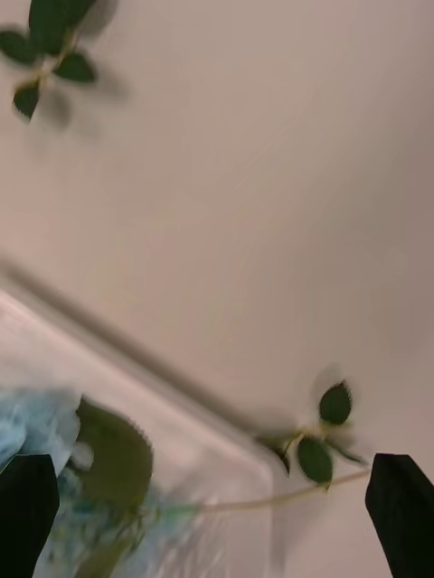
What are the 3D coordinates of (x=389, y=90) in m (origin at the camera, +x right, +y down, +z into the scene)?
(0.147, -0.168, 0.296)

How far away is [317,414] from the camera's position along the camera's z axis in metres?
0.343

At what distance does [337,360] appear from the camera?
33.5 centimetres

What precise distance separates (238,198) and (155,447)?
0.253 m

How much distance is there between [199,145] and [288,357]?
0.211 m

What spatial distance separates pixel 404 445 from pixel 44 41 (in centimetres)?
49.8

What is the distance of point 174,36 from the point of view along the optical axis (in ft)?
0.983

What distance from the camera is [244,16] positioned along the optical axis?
0.294 metres

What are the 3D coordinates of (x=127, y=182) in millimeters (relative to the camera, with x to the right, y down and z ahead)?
(-80, -97, 321)

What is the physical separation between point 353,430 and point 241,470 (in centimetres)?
11.5

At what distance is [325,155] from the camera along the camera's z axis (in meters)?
0.307

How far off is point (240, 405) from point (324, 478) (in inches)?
4.42

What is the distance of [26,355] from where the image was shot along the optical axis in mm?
348

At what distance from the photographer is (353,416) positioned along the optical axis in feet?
1.124

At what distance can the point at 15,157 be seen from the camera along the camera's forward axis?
1.062 ft

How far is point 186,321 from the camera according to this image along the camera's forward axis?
0.338 metres

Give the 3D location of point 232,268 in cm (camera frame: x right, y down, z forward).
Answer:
(1.6, -1.9, 32.7)

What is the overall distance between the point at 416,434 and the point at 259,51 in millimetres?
381
